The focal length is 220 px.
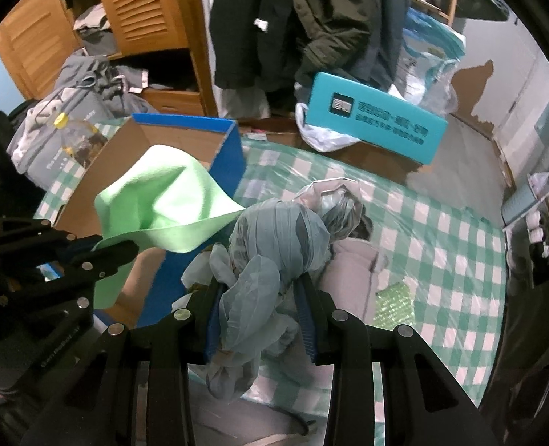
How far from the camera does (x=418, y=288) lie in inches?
12.31

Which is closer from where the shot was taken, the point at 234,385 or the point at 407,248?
the point at 234,385

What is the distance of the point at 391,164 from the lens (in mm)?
548

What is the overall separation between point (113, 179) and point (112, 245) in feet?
0.97

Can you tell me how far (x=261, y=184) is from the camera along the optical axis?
0.36 metres

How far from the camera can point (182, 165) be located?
13.2 cm

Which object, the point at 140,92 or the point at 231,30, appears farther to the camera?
the point at 140,92

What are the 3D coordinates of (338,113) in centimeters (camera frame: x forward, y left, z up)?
(46.4, -15.1, 25.2)

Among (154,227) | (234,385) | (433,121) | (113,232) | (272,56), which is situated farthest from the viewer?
(272,56)

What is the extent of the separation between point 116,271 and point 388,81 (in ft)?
1.88

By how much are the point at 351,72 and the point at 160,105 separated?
0.83 meters

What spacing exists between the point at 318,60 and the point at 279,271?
471 millimetres

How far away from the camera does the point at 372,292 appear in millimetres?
270

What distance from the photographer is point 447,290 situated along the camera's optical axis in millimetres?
304

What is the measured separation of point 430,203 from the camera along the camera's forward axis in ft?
1.15

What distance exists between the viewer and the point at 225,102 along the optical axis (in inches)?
27.47

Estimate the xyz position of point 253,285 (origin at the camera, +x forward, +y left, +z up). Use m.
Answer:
(0.097, 0.009, -0.028)

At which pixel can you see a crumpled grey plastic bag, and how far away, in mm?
[270, 243], 105 mm
